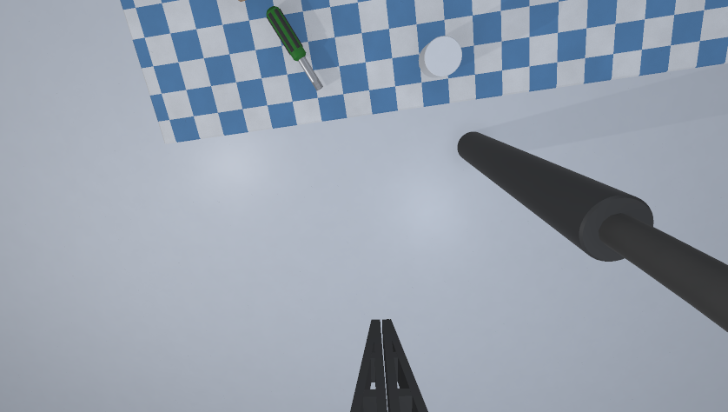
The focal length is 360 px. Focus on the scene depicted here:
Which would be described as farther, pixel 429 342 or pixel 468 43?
pixel 429 342

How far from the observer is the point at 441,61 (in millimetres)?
360

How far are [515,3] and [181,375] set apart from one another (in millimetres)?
1608

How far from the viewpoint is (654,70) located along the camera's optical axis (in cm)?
40.3

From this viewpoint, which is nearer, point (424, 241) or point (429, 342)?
point (424, 241)

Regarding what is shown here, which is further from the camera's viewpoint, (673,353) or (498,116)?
(673,353)

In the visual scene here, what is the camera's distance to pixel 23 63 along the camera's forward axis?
1.05 m

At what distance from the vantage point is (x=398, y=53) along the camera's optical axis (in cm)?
40.4

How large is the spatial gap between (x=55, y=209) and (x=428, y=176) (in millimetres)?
1245

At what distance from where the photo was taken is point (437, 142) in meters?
1.09

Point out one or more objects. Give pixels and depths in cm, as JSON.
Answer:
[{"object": "cylinder", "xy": [440, 56], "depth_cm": 35.9}, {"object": "screwdriver", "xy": [291, 43], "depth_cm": 38.8}]

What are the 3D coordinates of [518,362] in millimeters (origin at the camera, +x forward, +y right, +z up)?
(1339, 581, -587)

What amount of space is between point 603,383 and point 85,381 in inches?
79.87

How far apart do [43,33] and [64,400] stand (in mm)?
1392

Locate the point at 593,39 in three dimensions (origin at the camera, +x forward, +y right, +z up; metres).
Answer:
(0.395, 0.255, 0.184)

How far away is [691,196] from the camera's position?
1.13 meters

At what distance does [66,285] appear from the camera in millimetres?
1284

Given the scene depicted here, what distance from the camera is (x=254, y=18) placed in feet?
1.30
